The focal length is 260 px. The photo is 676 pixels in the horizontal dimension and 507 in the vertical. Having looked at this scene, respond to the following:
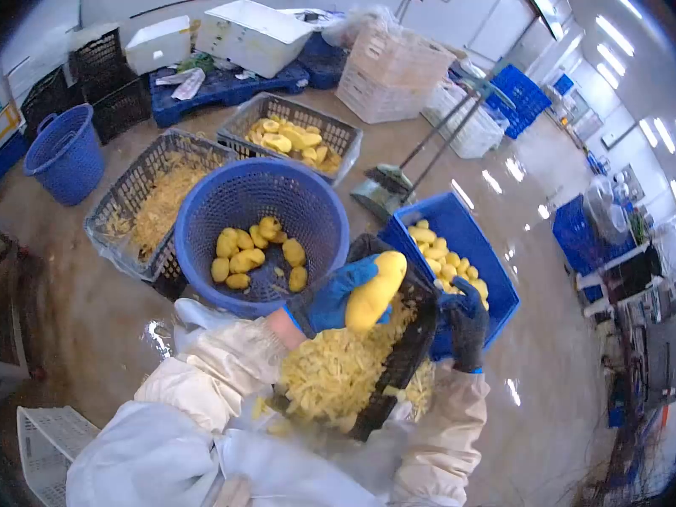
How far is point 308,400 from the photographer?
526mm

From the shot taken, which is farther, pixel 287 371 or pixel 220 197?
pixel 220 197

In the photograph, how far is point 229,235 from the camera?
871 millimetres

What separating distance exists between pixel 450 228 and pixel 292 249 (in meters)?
0.717

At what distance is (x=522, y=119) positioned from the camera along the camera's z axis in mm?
2163

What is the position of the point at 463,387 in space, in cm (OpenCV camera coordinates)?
(20.9, 21.7, 35.0)

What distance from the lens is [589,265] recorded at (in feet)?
4.718

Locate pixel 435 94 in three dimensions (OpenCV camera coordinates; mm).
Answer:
(755, -1241, 1643)

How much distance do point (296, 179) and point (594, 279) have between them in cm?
242.3

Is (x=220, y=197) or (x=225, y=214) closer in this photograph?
(x=220, y=197)

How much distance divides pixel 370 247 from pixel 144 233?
2.860 ft

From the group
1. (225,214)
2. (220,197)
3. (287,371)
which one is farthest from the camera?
(225,214)

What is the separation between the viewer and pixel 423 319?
778mm

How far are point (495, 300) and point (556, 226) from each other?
63.55 inches

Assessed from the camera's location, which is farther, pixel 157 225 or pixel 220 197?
pixel 157 225

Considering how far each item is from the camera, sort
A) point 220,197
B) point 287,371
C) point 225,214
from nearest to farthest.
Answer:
point 287,371 → point 220,197 → point 225,214

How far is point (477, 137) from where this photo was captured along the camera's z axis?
159.4cm

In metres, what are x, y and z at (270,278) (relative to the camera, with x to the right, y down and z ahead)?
(-0.249, 0.090, 0.936)

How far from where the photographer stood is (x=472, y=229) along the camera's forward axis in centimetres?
105.5

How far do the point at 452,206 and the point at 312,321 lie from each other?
0.964 meters

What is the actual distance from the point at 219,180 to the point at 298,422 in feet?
2.199

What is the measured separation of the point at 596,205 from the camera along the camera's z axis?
1.299 m

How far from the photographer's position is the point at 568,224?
1.676m
